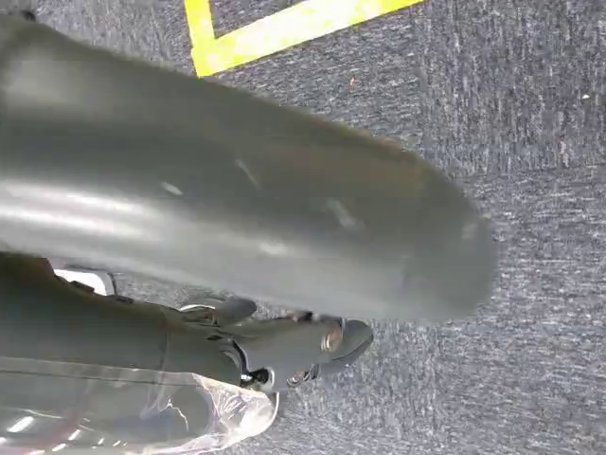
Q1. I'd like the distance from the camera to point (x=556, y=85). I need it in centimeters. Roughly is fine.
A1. Approximately 52 centimeters.

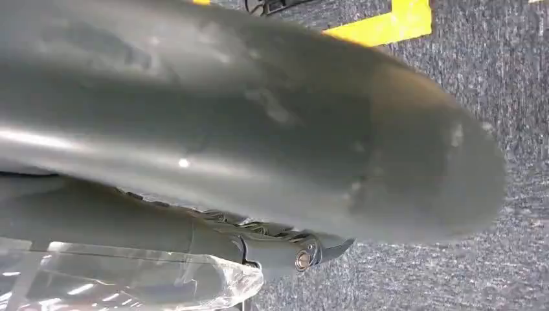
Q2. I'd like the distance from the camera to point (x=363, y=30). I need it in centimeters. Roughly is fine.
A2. Approximately 59 centimeters.

